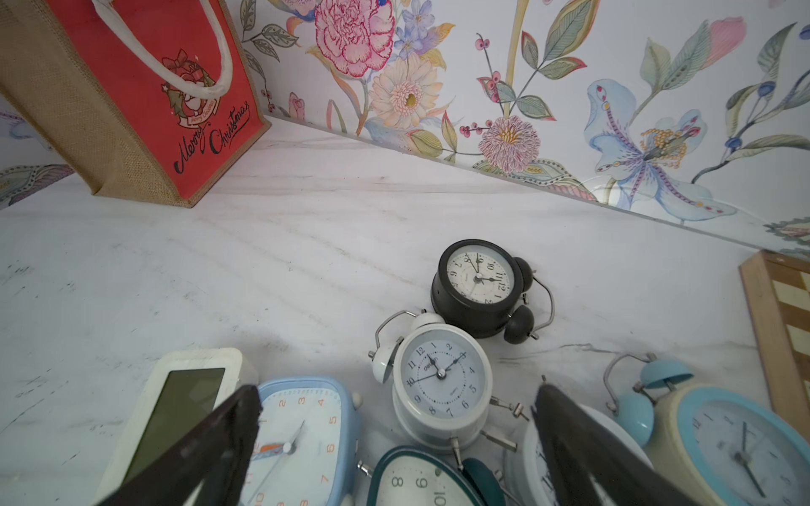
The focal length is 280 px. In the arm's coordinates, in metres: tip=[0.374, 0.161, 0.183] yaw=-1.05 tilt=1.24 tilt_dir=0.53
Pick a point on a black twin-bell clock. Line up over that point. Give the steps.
Black twin-bell clock: pixel (477, 285)
Going straight down, the gripper lands at: (401, 471)
Error right in the picture ≈ 0.075 m
Error up in the picture ≈ 0.135 m
Picture right, in the arm's axes = (cos(yaw), sin(yaw)) = (cos(-1.05), sin(-1.05)) = (0.498, -0.867)
Picture up, in the arm's axes = (-sin(yaw), cos(yaw)) = (0.867, 0.498)
Move = error right · picture right + error up · picture up = 0.075 · (0.498, -0.867) + 0.135 · (0.867, 0.498) = (0.154, 0.002) m
Target = tip + move = (0.374, 0.161) + (0.154, 0.002) = (0.528, 0.163) m
Distance to move = √(0.154² + 0.002²) = 0.154 m
Already lined up (within 0.02 m)? 0.154 ≥ 0.02, so no
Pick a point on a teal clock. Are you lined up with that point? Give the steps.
Teal clock: pixel (416, 481)
Going straight down, the gripper lands at: (401, 471)
Error right in the picture ≈ 0.010 m
Error up in the picture ≈ -0.005 m
Picture right, in the arm's axes = (cos(yaw), sin(yaw)) = (cos(-1.05), sin(-1.05)) = (0.498, -0.867)
Picture up, in the arm's axes = (-sin(yaw), cos(yaw)) = (0.867, 0.498)
Move = error right · picture right + error up · picture up = 0.010 · (0.498, -0.867) + (-0.005) · (0.867, 0.498) = (0.001, -0.011) m
Target = tip + move = (0.374, 0.161) + (0.001, -0.011) = (0.375, 0.150) m
Distance to move = √(0.001² + (-0.011)²) = 0.011 m
Lined up (within 0.02 m)? 0.011 < 0.02, so yes
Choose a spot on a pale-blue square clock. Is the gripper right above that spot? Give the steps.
Pale-blue square clock: pixel (302, 433)
Going straight down, the gripper lands at: (401, 471)
Error right in the picture ≈ -0.073 m
Error up in the picture ≈ 0.022 m
Picture right, in the arm's axes = (cos(yaw), sin(yaw)) = (cos(-1.05), sin(-1.05)) = (0.498, -0.867)
Picture up, in the arm's axes = (-sin(yaw), cos(yaw)) = (0.867, 0.498)
Move = error right · picture right + error up · picture up = -0.073 · (0.498, -0.867) + 0.022 · (0.867, 0.498) = (-0.017, 0.074) m
Target = tip + move = (0.374, 0.161) + (-0.017, 0.074) = (0.357, 0.235) m
Distance to move = √((-0.017)² + 0.074²) = 0.076 m
Lined up (within 0.02 m)? 0.076 ≥ 0.02, so no
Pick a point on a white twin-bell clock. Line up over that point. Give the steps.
White twin-bell clock: pixel (439, 380)
Going straight down, the gripper lands at: (401, 471)
Error right in the picture ≈ 0.030 m
Error up in the picture ≈ 0.053 m
Picture right, in the arm's axes = (cos(yaw), sin(yaw)) = (cos(-1.05), sin(-1.05)) = (0.498, -0.867)
Picture up, in the arm's axes = (-sin(yaw), cos(yaw)) = (0.867, 0.498)
Move = error right · picture right + error up · picture up = 0.030 · (0.498, -0.867) + 0.053 · (0.867, 0.498) = (0.061, 0.000) m
Target = tip + move = (0.374, 0.161) + (0.061, 0.000) = (0.435, 0.161) m
Distance to move = √(0.061² + 0.000²) = 0.061 m
Already lined up (within 0.02 m)? 0.061 ≥ 0.02, so no
